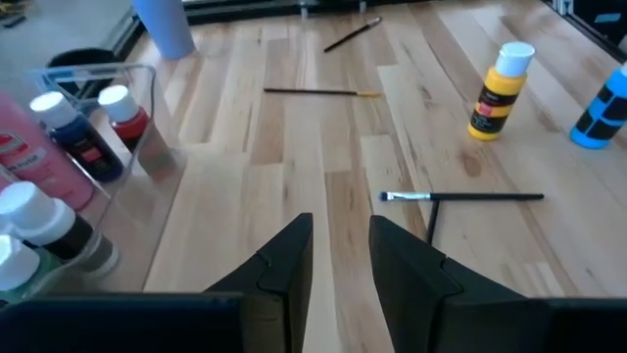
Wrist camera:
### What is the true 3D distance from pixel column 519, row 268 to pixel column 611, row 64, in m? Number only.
0.358

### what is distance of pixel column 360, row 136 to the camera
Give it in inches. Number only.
14.5

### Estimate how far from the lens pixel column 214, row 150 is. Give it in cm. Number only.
37.5

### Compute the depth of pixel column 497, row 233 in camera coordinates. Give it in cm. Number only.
27.6

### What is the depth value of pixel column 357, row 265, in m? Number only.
0.269

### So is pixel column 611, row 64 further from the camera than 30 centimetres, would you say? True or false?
True

